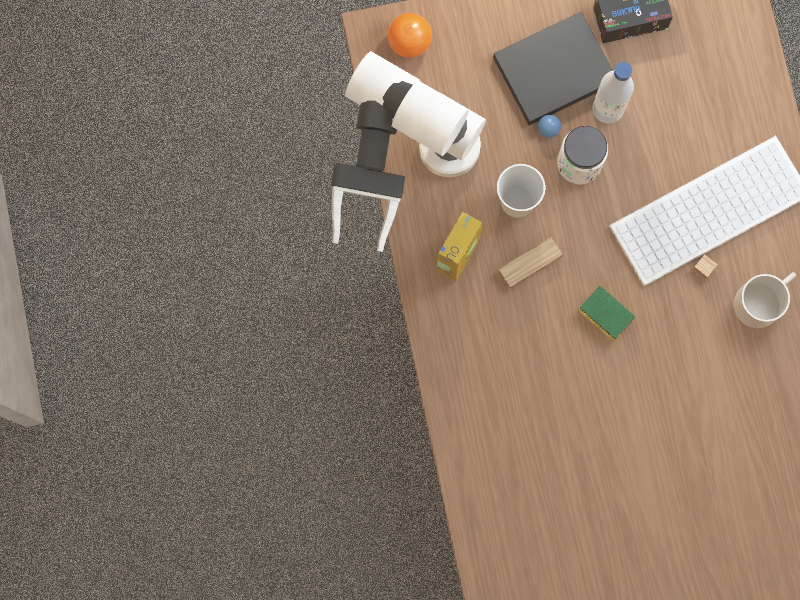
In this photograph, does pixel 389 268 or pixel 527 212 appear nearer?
pixel 527 212

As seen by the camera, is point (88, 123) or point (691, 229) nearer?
point (691, 229)

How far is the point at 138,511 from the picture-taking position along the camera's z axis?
3.913 meters

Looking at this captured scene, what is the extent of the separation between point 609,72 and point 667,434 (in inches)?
26.10

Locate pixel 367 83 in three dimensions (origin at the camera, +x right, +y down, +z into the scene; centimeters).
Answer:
(-5.3, -35.1, 266.8)

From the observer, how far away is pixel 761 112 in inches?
121.64

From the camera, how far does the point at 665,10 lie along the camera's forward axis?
305.8 centimetres

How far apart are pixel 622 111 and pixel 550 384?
20.51 inches

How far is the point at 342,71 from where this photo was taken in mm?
4097

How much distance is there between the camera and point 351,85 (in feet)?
8.784

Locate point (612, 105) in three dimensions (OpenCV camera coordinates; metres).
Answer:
(0.385, -0.352, 2.976)

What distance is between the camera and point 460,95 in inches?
122.07

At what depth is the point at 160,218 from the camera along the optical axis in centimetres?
403.6

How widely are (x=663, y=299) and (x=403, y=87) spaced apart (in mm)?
697

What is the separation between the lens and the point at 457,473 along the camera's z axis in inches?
117.23

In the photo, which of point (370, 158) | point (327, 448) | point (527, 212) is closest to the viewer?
point (370, 158)

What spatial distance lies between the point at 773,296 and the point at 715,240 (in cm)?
14.8

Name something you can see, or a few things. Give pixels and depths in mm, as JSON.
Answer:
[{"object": "block", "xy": [530, 263], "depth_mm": 3021}, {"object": "mug", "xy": [762, 300], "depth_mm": 3024}]
